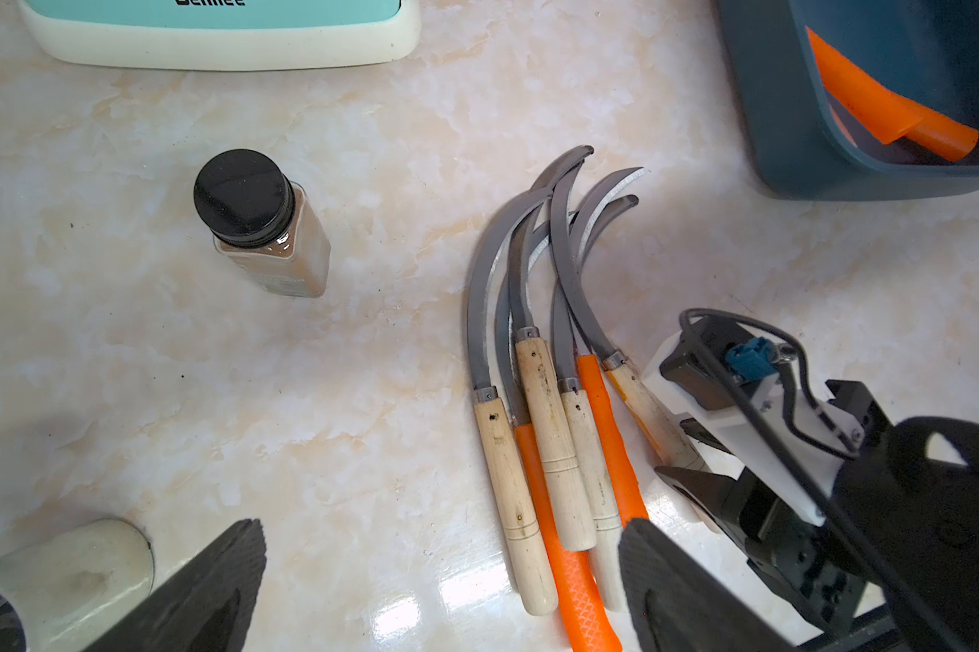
(1) Which of right or left would make the claim 'the pale handle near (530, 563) isn't on the gripper's ___' a lie, judging by the camera view?
Solution: Right.
(2) Scanning the photo from top to bottom, which of the spice bottle near (256, 212) or the pale handle would you reach first?
Solution: The spice bottle.
(3) When pixel columns are numbered from the right, which object has the smaller column index, the spice bottle near (256, 212) or the pale handle?
Solution: The pale handle.
